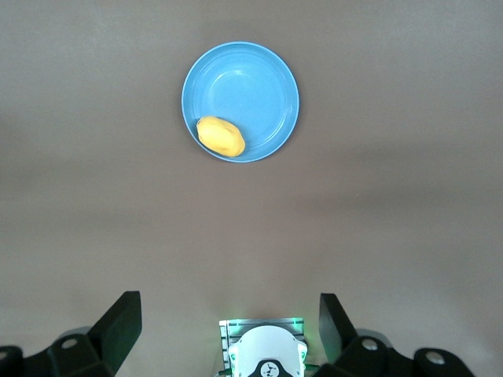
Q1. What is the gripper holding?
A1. The gripper isn't holding anything.

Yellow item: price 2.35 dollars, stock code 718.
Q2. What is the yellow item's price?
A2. 2.35 dollars

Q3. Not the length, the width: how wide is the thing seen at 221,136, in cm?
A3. 5.5

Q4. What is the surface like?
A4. Plain, smooth and greyish-beige

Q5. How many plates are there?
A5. One

